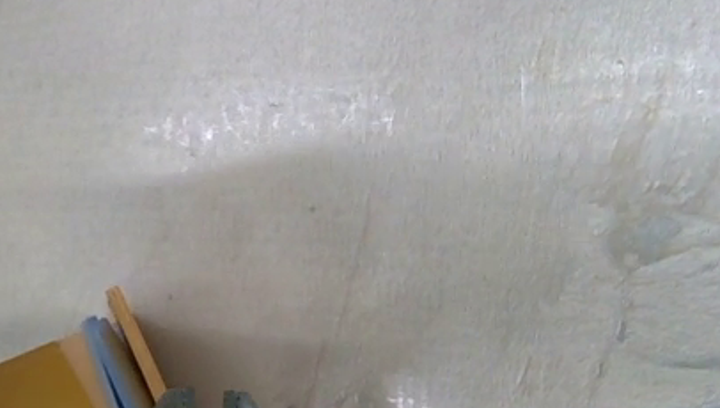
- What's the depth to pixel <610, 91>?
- approximately 7.7 inches
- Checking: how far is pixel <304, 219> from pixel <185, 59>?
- approximately 2.4 inches
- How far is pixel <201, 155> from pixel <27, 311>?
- approximately 3.6 inches
